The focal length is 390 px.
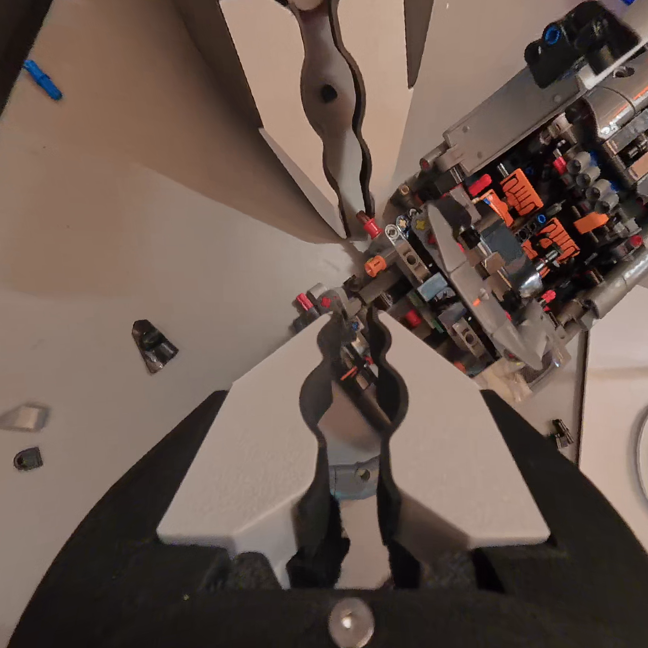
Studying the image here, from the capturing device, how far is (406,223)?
0.191 metres

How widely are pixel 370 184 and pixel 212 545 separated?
165 mm

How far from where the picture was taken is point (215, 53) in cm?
15.7

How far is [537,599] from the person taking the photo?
0.050m

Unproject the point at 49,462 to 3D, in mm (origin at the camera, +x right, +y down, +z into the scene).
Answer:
(-108, 56, 162)

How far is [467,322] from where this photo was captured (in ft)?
0.576

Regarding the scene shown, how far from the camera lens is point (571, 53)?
5.35 inches

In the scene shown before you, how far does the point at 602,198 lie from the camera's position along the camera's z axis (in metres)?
0.184

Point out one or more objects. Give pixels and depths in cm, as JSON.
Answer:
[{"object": "dark beam assembly", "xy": [356, 373], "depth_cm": 19.0}, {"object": "blue pin", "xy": [43, 80], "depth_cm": 18.8}, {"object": "grey wedge", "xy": [23, 416], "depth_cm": 15.9}]

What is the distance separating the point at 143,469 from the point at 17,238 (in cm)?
15.0

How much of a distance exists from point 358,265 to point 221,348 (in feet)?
0.272

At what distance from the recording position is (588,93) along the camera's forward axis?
0.624 ft

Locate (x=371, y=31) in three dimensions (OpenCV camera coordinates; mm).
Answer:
(19, -109, 155)

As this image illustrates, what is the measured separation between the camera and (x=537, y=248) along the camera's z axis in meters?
0.204

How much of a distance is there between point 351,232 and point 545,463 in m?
0.163
